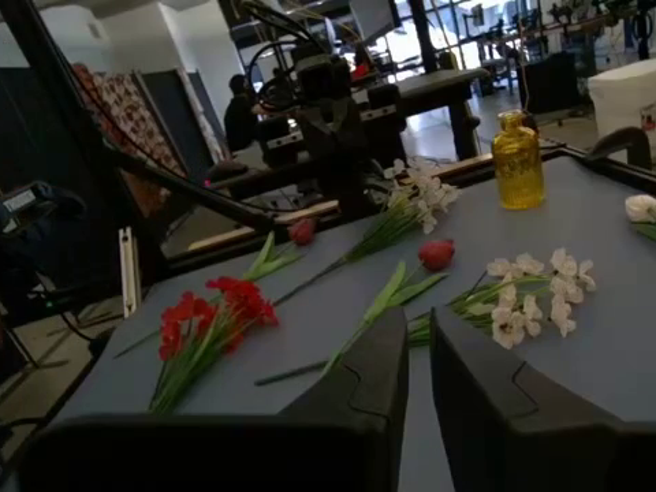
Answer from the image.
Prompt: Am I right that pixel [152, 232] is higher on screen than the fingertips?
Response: Yes.

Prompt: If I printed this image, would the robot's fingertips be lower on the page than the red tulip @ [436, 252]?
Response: Yes.

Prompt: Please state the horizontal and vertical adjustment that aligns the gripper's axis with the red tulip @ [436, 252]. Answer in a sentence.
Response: The gripper should go 2.2 inches right and 5.0 inches down.

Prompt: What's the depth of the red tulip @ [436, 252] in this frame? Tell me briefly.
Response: Around 20.1 inches.

